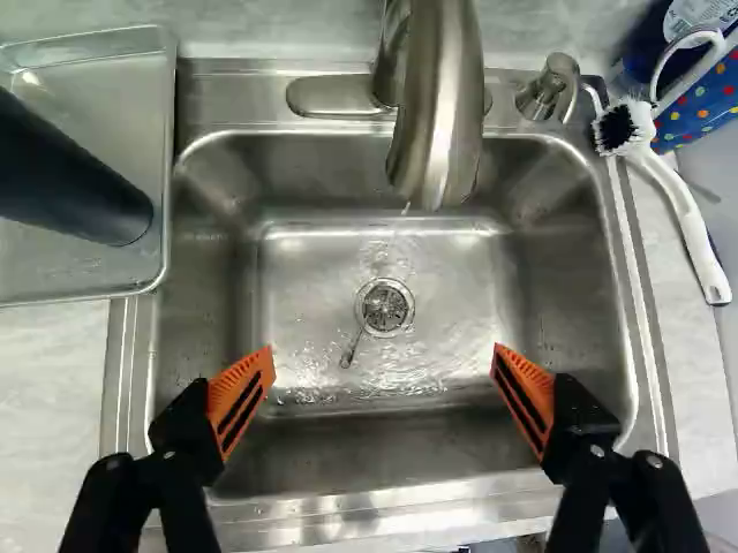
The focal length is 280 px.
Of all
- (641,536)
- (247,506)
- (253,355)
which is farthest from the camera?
(247,506)

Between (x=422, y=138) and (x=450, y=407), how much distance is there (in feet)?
1.491

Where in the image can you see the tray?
(69, 272)

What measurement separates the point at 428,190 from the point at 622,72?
462 millimetres

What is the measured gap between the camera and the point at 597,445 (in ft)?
0.356

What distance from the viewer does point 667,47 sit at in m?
0.289

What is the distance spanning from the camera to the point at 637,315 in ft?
1.026

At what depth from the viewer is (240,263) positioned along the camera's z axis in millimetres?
471

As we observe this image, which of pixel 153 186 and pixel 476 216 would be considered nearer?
pixel 153 186

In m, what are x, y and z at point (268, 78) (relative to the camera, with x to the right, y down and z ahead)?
(-0.139, -0.261, 0.342)

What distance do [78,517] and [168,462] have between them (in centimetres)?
2.6

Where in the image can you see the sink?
(385, 466)

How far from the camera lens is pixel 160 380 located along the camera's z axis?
0.272m

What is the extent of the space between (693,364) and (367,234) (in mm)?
498

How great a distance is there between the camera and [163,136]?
309 mm

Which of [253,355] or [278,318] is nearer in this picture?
[253,355]

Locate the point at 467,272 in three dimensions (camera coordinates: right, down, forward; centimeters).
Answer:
(16.9, -2.8, 53.1)

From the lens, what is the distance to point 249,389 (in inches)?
5.98

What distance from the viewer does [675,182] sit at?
34.3 cm
